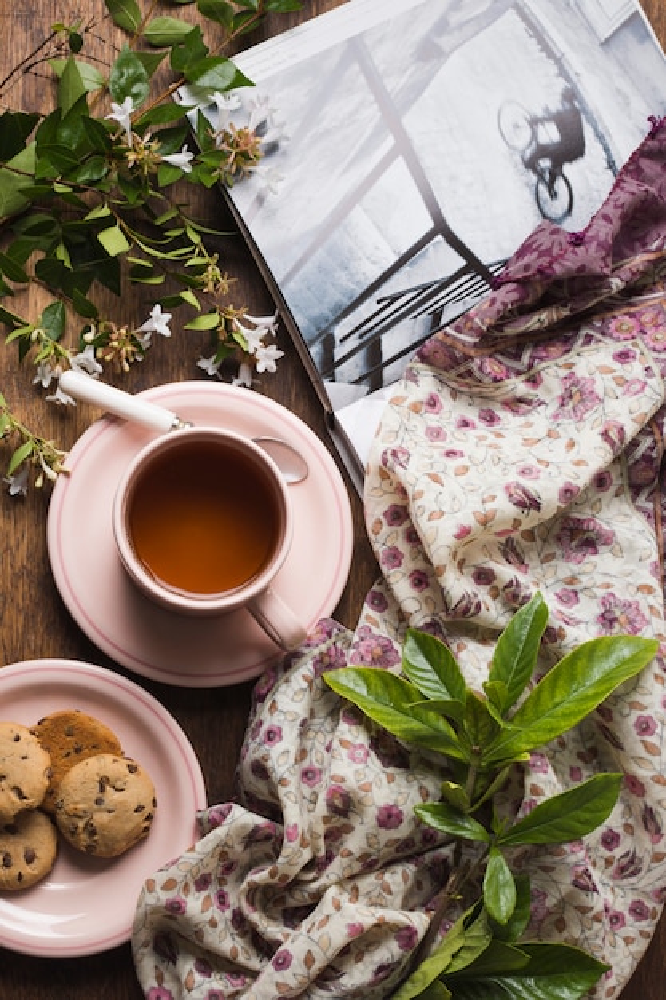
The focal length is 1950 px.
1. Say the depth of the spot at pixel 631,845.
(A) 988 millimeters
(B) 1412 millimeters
A
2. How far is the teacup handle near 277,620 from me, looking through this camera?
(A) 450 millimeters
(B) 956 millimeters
B
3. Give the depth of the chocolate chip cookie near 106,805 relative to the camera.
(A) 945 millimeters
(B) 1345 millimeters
A
